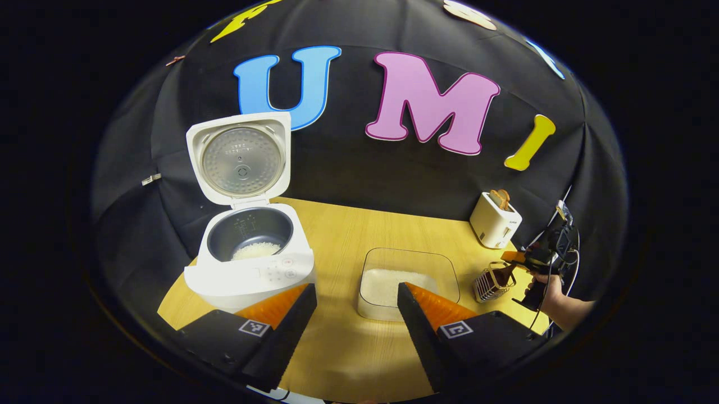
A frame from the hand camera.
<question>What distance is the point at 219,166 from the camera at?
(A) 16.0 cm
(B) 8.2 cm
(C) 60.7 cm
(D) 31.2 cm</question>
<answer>D</answer>
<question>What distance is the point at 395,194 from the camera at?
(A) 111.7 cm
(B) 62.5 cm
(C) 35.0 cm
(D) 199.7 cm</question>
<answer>B</answer>
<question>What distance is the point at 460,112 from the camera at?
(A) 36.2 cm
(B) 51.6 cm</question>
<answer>A</answer>
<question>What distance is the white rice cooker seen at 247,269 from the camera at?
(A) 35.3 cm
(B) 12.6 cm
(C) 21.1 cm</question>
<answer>C</answer>
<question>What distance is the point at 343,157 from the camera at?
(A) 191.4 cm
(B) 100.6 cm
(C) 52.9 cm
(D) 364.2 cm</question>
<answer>C</answer>
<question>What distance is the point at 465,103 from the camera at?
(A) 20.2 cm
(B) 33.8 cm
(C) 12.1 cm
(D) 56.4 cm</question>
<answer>B</answer>
